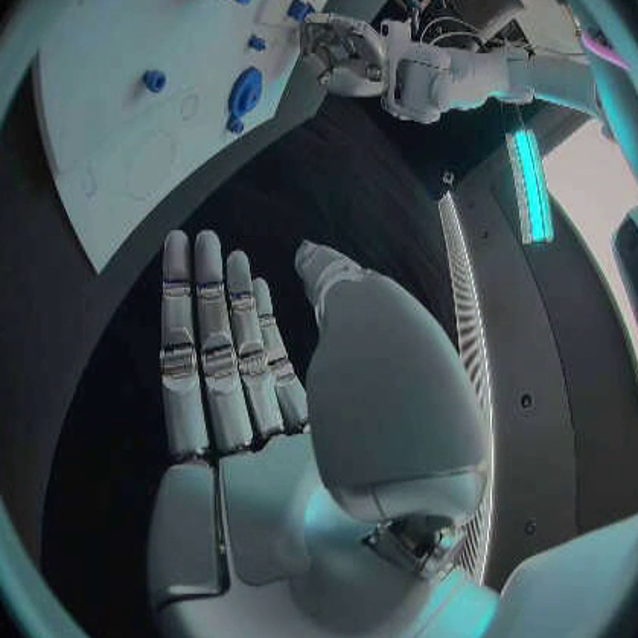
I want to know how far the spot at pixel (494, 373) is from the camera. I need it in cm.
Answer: About 142.0 cm.
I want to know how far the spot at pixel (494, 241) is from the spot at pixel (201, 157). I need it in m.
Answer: About 2.865 m.
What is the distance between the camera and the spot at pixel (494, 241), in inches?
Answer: About 73.6 in.
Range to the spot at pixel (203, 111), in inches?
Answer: About 6.5 in.
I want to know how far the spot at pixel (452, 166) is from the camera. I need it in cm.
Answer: About 267.7 cm.
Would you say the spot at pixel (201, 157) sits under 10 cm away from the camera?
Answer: Nope.
